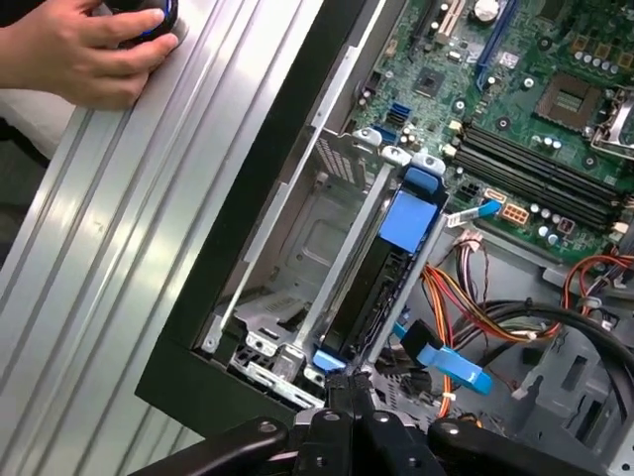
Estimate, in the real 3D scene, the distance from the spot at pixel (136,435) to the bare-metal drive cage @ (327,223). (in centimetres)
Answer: 28.0cm or so.
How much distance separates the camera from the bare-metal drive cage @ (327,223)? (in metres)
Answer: About 0.359m from the camera.
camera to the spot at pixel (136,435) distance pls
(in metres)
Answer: Roughly 0.382m from the viewpoint.
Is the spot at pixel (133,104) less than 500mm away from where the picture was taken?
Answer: yes
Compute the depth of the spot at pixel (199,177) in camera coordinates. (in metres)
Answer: Depth: 0.381m.
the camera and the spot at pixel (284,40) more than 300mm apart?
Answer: yes
